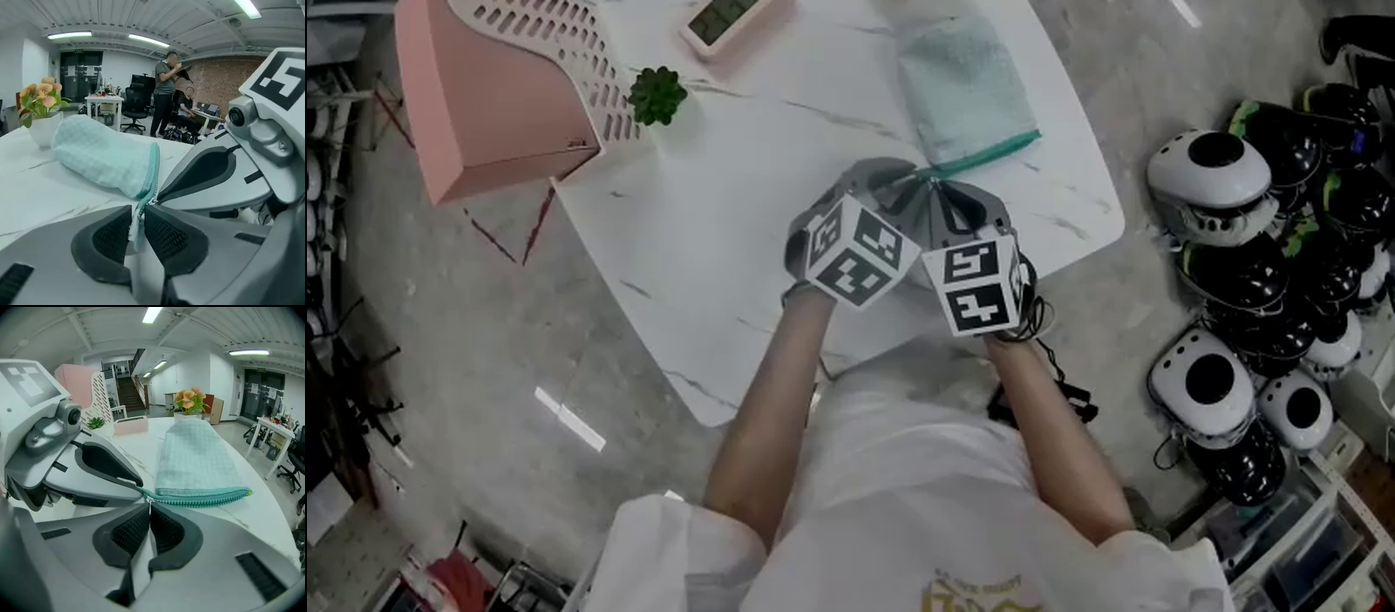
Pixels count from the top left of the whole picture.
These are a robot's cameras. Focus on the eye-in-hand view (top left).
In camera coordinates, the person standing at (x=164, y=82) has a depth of 61.8 in.
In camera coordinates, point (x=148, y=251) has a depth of 3.0 in.
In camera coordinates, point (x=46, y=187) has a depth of 3.7 in.
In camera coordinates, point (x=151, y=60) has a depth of 138.6 in.
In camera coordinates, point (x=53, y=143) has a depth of 4.3 in.
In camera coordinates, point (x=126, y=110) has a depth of 87.9 in.
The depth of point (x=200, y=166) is 4.6 in.
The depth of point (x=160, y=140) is 11.6 in.
